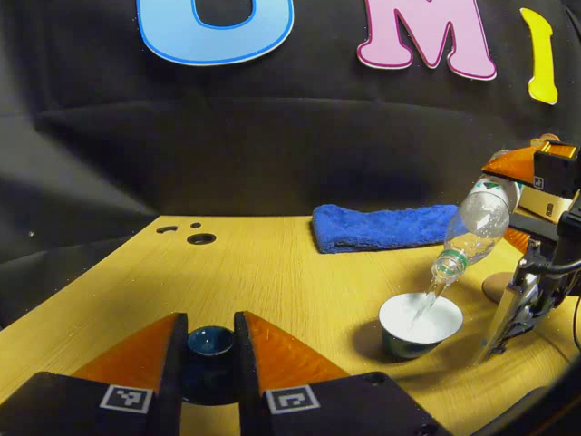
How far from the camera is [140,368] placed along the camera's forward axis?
0.085 metres

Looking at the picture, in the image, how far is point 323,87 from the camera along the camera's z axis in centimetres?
45.8

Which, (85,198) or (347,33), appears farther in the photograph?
(85,198)

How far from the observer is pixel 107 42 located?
35.5 centimetres

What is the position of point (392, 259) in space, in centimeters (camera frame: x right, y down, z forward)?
(16.6, 7.8, 43.9)

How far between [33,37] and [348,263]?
800 mm

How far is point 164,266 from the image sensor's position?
0.407 metres

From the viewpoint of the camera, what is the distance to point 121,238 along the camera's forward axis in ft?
2.016

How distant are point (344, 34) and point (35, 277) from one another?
0.879m

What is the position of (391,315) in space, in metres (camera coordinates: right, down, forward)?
(0.100, 0.104, 0.247)

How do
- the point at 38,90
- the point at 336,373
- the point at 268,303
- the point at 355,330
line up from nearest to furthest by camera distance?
1. the point at 336,373
2. the point at 355,330
3. the point at 268,303
4. the point at 38,90

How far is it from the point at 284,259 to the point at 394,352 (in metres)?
0.266

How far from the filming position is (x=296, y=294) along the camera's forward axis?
355mm

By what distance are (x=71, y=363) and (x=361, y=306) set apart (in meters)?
0.309

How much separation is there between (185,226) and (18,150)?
0.437 m

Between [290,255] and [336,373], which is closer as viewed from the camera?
[336,373]

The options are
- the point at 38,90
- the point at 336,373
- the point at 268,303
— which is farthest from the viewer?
the point at 38,90

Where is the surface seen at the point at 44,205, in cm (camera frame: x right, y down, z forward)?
(-54.3, -1.3, 47.3)

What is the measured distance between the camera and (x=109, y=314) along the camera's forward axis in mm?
260

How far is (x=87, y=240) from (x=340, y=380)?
709 millimetres

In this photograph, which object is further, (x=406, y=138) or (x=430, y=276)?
(x=406, y=138)

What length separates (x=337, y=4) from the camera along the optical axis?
14.85 inches

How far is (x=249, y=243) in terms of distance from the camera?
517 mm
